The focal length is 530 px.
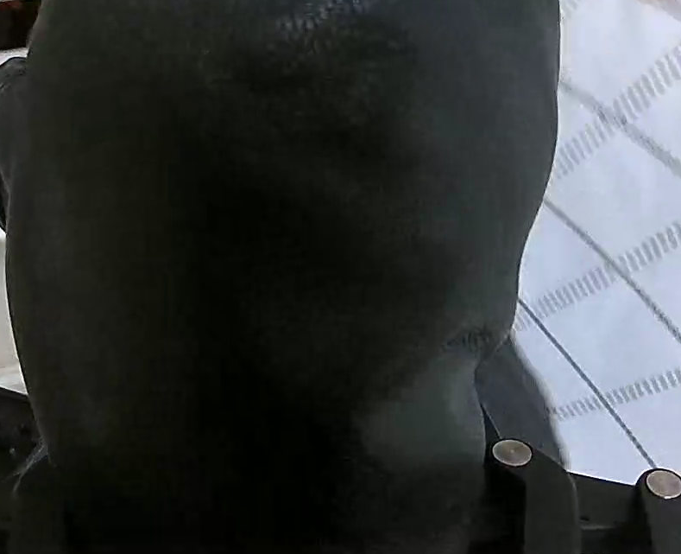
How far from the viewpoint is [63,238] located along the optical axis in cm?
6.3

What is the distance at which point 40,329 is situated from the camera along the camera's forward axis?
6.7cm

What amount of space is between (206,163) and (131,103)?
0.012 metres

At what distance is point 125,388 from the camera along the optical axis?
0.066 meters

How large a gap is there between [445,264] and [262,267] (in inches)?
0.94

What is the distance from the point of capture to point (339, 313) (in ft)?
0.216

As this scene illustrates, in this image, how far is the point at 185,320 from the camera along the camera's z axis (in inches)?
2.50

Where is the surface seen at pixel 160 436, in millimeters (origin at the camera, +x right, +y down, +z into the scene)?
(-24, 22, 67)

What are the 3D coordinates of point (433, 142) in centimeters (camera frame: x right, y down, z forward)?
(1.2, -1.6, 6.4)

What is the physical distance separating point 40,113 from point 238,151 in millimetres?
29

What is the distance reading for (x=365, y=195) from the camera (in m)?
0.063

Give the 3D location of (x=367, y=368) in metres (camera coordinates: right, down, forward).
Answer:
(0.004, 0.012, 0.069)

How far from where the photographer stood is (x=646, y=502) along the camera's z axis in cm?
7.3

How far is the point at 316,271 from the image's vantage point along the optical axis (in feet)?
0.210

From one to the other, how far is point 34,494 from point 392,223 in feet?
0.226

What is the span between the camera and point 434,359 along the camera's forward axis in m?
0.073
